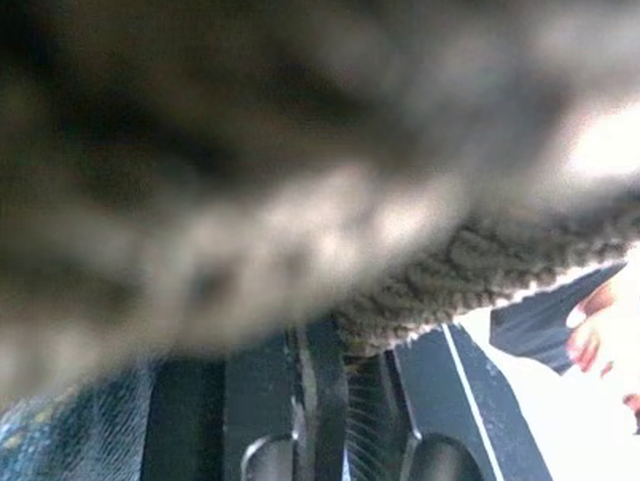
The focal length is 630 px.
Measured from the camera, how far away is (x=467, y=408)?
6.6 centimetres

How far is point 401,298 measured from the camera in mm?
68

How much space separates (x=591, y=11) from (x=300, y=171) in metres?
0.03

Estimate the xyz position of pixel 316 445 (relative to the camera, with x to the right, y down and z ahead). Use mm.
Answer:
(-1, 22, 69)

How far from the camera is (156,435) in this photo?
0.06 meters

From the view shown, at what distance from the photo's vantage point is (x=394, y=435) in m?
0.07

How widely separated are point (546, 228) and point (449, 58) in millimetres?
20

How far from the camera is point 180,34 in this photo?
0.06 m

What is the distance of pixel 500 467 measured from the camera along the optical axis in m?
0.06

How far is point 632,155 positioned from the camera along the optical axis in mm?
72

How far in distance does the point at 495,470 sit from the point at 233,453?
0.083 ft

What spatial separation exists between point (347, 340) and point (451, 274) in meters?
0.01

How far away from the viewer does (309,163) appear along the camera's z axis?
6.8 cm

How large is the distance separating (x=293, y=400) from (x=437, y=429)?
0.57 inches

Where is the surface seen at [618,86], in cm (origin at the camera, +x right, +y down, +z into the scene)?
(3.1, -1.6, 6.9)

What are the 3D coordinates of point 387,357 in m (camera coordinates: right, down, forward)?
(0.007, 0.012, 0.068)

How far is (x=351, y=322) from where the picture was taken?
0.07m

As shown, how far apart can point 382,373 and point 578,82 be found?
0.121ft
